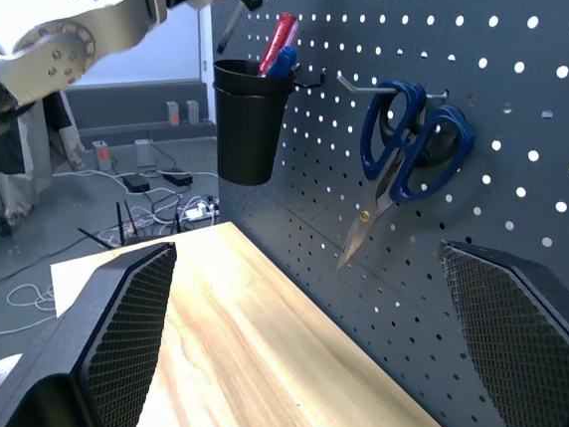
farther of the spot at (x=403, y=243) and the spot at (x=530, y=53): the spot at (x=403, y=243)
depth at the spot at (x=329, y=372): 42.5 centimetres
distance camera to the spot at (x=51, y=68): 24.4 centimetres
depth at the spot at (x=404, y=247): 37.4 centimetres
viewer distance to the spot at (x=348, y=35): 36.5 centimetres
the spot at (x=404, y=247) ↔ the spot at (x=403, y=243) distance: 0.4 centimetres
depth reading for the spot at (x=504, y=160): 26.8 centimetres
